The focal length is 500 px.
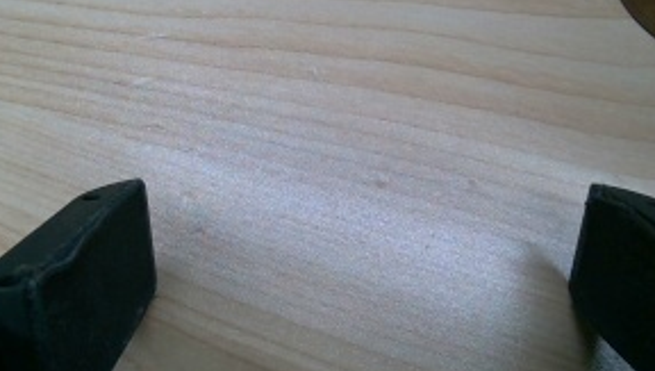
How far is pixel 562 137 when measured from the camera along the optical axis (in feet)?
0.383

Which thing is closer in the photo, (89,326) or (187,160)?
(89,326)

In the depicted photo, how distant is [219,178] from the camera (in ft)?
0.361

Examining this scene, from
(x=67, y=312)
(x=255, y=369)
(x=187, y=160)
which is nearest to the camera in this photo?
(x=67, y=312)

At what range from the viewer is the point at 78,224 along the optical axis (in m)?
0.070

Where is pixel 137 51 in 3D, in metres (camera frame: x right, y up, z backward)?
(-0.049, 0.035, -0.126)

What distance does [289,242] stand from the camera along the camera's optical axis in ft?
0.340

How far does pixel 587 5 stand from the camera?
13.7cm

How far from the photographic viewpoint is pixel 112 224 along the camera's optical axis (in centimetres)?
7.5

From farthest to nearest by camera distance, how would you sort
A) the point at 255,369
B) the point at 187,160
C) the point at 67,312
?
1. the point at 187,160
2. the point at 255,369
3. the point at 67,312

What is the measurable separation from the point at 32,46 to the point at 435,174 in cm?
10.7

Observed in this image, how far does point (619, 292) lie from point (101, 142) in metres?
0.109

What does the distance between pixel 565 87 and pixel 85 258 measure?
0.114 meters

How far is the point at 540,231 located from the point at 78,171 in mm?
103

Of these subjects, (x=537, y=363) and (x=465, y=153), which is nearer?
(x=537, y=363)

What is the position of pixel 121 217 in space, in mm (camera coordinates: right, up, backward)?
(-33, -5, -78)

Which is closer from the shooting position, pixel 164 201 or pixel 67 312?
pixel 67 312

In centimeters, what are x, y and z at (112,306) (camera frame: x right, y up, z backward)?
(-3.3, -1.8, -7.4)

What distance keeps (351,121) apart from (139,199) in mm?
54

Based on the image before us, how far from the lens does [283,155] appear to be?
113 mm

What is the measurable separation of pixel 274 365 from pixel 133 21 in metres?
0.096

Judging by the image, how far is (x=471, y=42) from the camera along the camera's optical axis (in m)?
0.130

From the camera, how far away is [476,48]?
129mm
